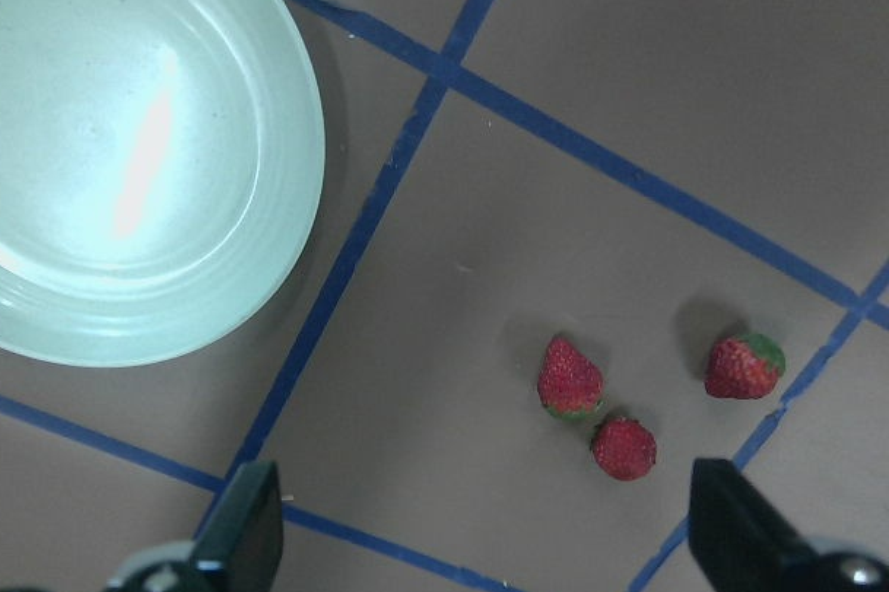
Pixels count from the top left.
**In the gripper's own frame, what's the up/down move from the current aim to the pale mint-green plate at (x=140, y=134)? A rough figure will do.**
8 cm up

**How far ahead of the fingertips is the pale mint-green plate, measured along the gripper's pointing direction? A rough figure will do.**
About 14 cm

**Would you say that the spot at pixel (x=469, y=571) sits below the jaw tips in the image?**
Yes

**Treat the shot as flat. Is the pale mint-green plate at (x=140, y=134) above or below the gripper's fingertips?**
Above

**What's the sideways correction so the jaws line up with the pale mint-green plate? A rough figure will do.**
13 cm to the left

